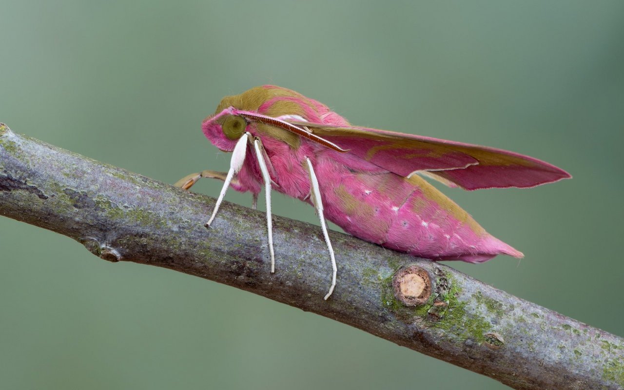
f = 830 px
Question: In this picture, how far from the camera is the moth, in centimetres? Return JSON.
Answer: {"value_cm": 8.6}

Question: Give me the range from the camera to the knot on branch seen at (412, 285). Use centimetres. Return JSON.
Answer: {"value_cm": 8.0}

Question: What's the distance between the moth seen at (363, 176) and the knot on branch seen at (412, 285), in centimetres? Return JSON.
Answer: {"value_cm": 1.3}

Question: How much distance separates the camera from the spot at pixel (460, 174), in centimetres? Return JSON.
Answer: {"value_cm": 8.5}

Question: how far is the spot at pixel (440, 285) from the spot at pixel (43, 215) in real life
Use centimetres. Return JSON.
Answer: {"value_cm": 3.8}

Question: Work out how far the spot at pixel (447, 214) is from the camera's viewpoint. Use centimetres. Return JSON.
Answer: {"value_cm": 8.6}

